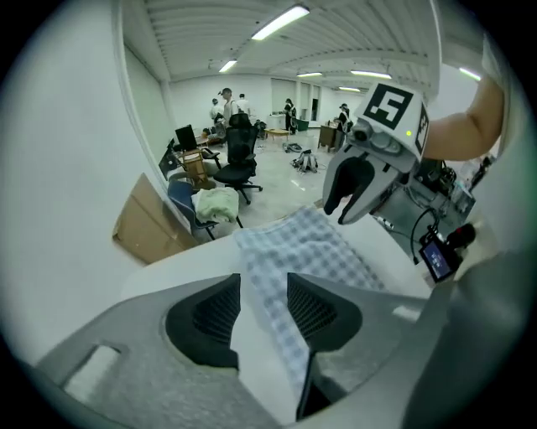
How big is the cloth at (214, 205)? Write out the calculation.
Real size ≈ 39.3 cm
Edges: (194, 205), (237, 205)
Size in the image = 237 − 194 = 43 px
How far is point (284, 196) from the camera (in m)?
2.109
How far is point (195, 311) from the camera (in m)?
0.045
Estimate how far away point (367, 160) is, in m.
0.132
